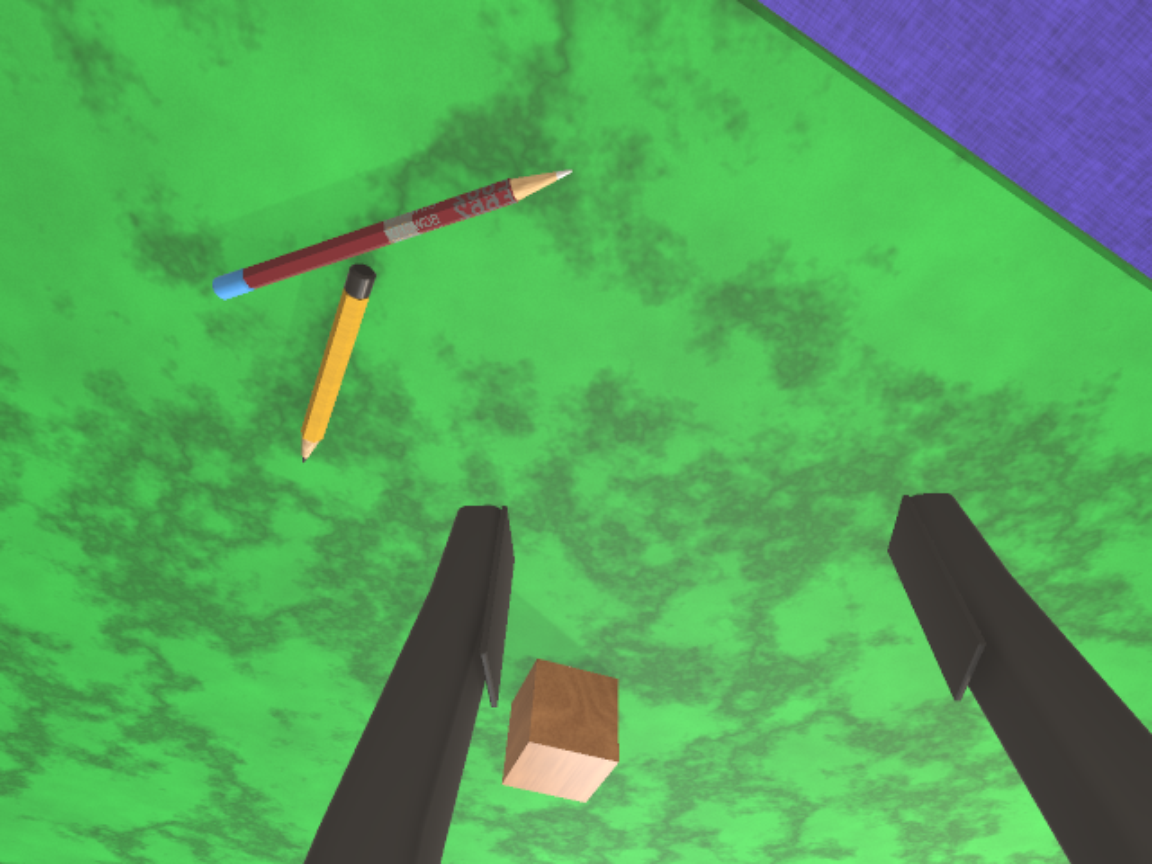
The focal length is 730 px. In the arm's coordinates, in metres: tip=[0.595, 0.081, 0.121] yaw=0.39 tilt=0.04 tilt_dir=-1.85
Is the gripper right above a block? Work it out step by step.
Block: pixel (562, 731)
Where the gripper would land: (666, 262)
Offset right in the picture: about -0.049 m
Offset up in the picture: about -0.232 m
Picture right, in the arm's axes = (cos(yaw), sin(yaw)) = (cos(0.39), sin(0.39)) = (0.925, 0.380)
Picture up, in the arm's axes = (-sin(yaw), cos(yaw)) = (-0.380, 0.925)
Move = offset right * picture right + offset up * picture up = -0.049 * (0.925, 0.380) + (-0.232) * (-0.380, 0.925) = (0.043, -0.233) m
Target = tip + move = (0.595, 0.081) + (0.043, -0.233) = (0.638, -0.152) m
Length of the move = sqrt(0.043^2 + (-0.233)^2) = 0.237 m
Lined up (within 0.02 m)? 0.237 >= 0.02, so no
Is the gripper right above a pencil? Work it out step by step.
Pencil: pixel (382, 234)
Where the gripper would land: (666, 262)
Offset right in the picture: about -0.093 m
Offset up in the picture: about 0.016 m
Picture right, in the arm's axes = (cos(yaw), sin(yaw)) = (cos(0.39), sin(0.39)) = (0.925, 0.380)
Picture up, in the arm's axes = (-sin(yaw), cos(yaw)) = (-0.380, 0.925)
Move = offset right * picture right + offset up * picture up = -0.093 * (0.925, 0.380) + 0.016 * (-0.380, 0.925) = (-0.092, -0.021) m
Target = tip + move = (0.595, 0.081) + (-0.092, -0.021) = (0.503, 0.060) m
Length of the move = sqrt((-0.092)^2 + (-0.021)^2) = 0.094 m
Lined up (within 0.02 m)? 0.094 >= 0.02, so no
